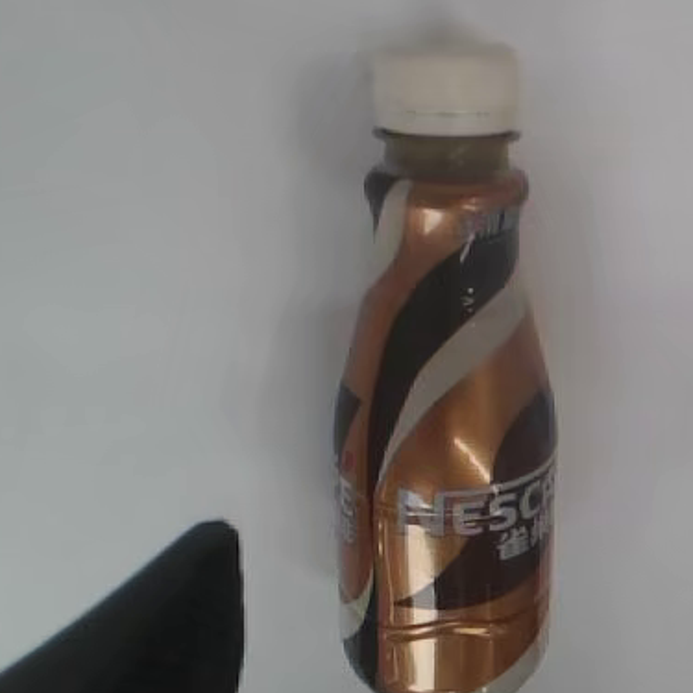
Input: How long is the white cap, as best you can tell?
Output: 30 millimetres.
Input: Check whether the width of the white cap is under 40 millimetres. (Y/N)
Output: Y.
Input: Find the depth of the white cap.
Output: 185 millimetres.
